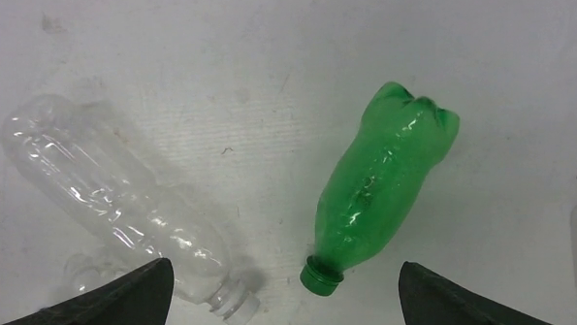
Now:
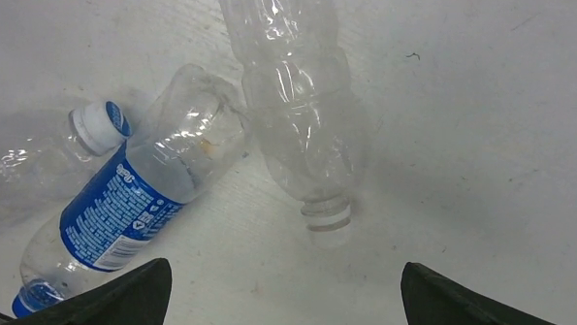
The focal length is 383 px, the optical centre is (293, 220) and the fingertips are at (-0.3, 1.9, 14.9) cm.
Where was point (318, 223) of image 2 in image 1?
[224, 311]
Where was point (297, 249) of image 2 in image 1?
out of view
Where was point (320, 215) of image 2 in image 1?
[221, 305]
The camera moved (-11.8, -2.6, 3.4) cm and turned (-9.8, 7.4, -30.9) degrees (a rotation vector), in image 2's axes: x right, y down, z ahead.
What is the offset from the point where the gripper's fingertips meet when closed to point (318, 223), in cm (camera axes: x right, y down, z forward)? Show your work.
Same point in image 1: (224, 311)
Lens distortion: small
Without the rotation = (224, 311) rotated by (9.8, -7.4, 30.9) degrees = (154, 187)
Parallax in x = 154 - 318 = -164 px
Pixels from centre = 154 - 293 = -139 px
Depth = (focal length * move right - pixels from centre * move ahead) / parallax = (383 * (-11.8) - (-139) * 3.4) / (-164) = (-4519.4 - (-472.6)) / (-164) = -4046.8 / (-164) = 24.7 cm
Right of the camera = (x - centre x) * depth / focal length = (318 - 293) * 24.7 / 383 = 1.6 cm
Down from the camera = (y - centre y) * depth / focal length = (223 - 220) * 24.7 / 383 = 0.2 cm
From the fingertips = (right, down, depth) - fingertips = (1.6, 0.2, 24.7) - (-0.3, 1.9, 14.9) = (1.9, -1.7, 9.8) cm
Would closing now pinch that exact spot? no
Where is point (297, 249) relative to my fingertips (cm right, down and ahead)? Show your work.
Same point in image 1: out of view, so can't triangulate
Estimated depth ~ 29.5 cm
Right of the camera = (x - centre x) * depth / focal length = (297 - 293) * 29.5 / 383 = 0.3 cm
Down from the camera = (y - centre y) * depth / focal length = (249 - 220) * 29.5 / 383 = 2.2 cm
From the fingertips = (right, down, depth) - fingertips = (0.3, 2.2, 29.5) - (-0.3, 1.9, 14.9) = (0.6, 0.3, 14.6) cm
Would closing now pinch that exact spot? no
